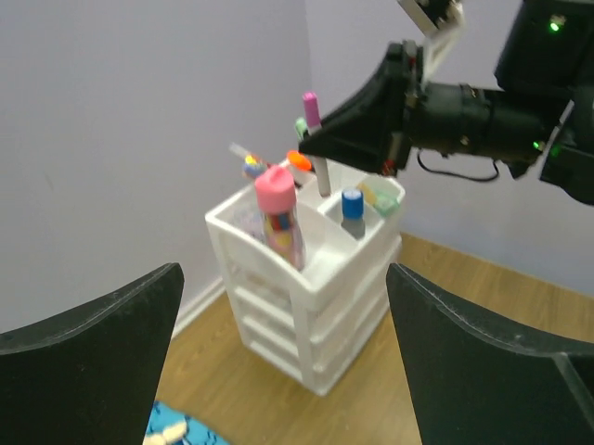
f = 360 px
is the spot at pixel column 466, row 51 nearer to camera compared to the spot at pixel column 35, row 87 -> No
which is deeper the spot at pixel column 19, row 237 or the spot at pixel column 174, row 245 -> spot at pixel column 174, row 245
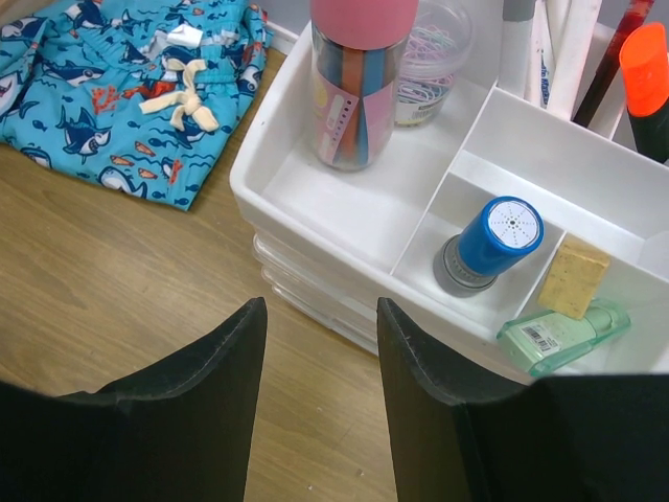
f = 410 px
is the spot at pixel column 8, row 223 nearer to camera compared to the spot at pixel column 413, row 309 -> No
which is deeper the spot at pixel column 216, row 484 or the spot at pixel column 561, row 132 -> spot at pixel column 561, row 132
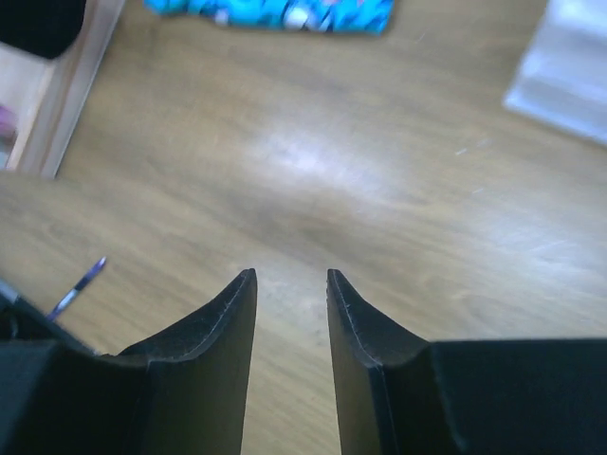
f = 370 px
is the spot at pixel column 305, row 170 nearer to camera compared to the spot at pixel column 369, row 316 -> No
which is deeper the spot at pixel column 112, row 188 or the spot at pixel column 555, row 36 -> spot at pixel column 112, row 188
